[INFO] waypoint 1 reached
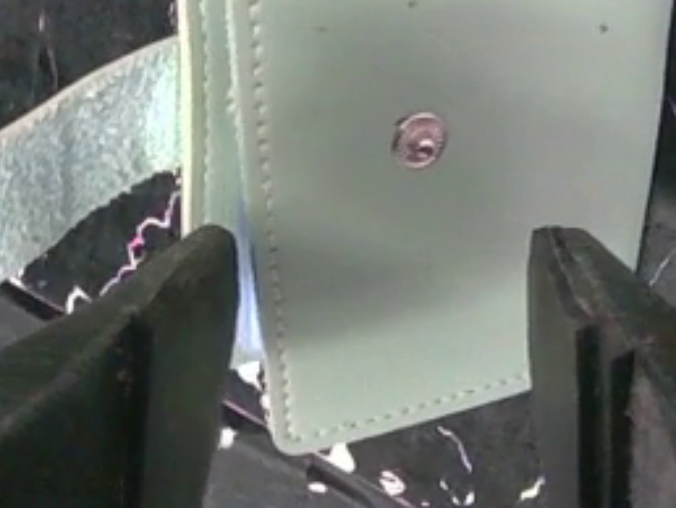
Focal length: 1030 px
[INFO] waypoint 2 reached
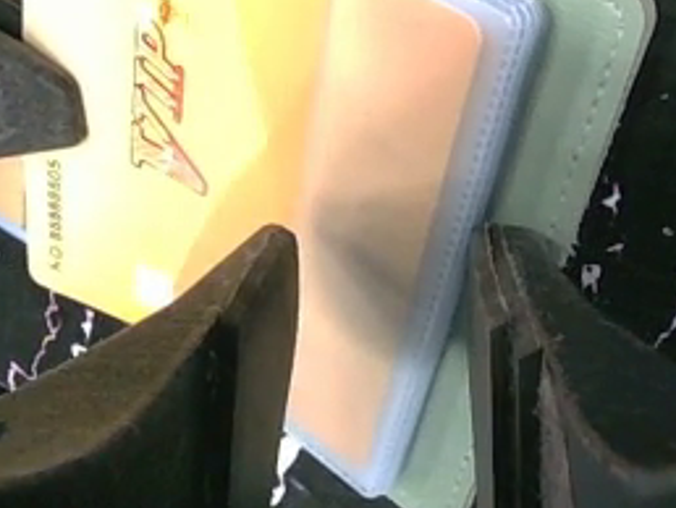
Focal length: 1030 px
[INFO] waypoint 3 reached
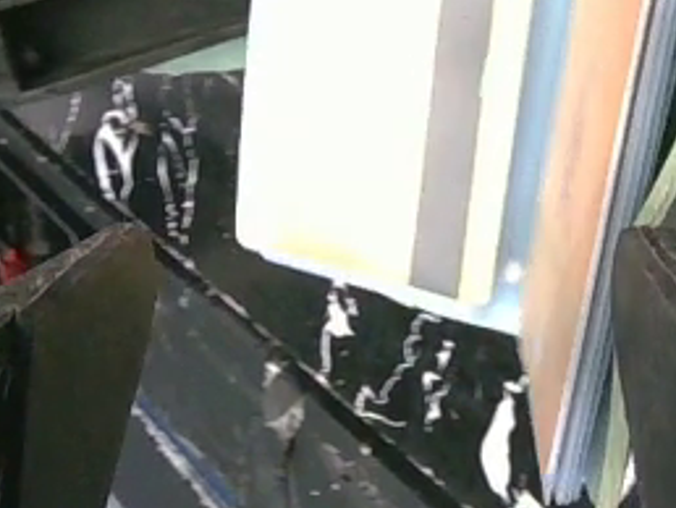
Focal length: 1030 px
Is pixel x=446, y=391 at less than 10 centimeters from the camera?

no

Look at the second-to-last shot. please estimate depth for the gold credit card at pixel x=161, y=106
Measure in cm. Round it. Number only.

17

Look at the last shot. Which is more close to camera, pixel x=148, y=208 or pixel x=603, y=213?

pixel x=603, y=213

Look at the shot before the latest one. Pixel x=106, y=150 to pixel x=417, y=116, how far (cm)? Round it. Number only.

6

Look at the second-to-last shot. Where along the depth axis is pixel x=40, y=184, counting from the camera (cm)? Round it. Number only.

19

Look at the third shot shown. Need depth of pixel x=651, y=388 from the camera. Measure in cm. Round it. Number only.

13

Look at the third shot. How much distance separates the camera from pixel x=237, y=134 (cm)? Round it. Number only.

32

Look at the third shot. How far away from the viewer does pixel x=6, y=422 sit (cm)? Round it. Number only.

10

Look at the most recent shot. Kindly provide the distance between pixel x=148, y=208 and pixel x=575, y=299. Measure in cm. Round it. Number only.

24

